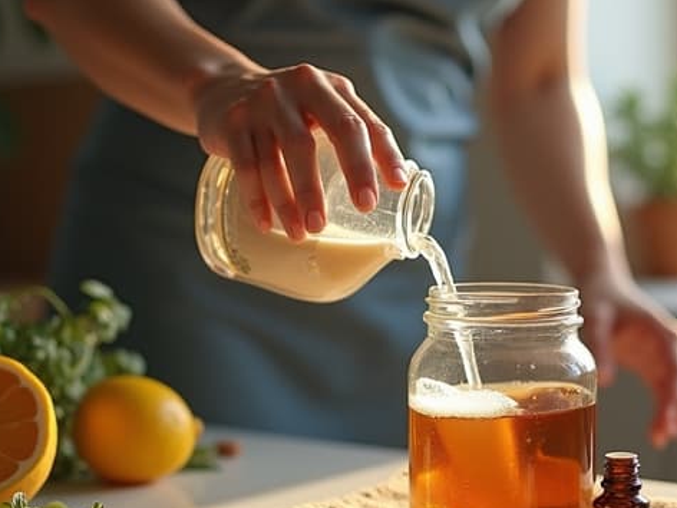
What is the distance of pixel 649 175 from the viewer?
8.27 feet

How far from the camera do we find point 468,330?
3.12 ft

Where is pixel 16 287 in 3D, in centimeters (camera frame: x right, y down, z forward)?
(-69, 7, 313)

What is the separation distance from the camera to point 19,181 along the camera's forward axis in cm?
345

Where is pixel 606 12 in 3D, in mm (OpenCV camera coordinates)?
(486, -439, 2607)

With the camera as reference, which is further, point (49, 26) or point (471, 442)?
point (49, 26)

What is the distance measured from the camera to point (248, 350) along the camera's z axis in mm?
1569

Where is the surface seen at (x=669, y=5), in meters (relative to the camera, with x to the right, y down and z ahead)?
(0.63, -0.48, 2.74)

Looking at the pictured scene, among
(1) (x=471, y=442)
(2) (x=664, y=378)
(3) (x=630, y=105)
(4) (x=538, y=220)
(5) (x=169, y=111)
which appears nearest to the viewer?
(1) (x=471, y=442)

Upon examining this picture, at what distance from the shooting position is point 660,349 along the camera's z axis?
143 centimetres

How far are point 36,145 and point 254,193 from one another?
256 centimetres

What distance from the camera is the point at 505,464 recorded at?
91 cm

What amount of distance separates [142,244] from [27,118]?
192cm

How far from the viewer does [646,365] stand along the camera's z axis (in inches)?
57.0

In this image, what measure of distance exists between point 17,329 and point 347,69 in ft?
1.90

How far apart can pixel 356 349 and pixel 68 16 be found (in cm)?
61

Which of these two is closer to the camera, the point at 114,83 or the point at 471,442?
the point at 471,442

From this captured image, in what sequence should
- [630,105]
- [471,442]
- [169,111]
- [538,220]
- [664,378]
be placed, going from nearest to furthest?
[471,442]
[169,111]
[664,378]
[538,220]
[630,105]

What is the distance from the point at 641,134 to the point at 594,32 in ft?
0.70

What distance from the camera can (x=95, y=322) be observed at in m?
1.23

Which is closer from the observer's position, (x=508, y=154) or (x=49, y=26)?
(x=49, y=26)

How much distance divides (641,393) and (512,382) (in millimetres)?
1424

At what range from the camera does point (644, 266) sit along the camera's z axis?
2.63 meters
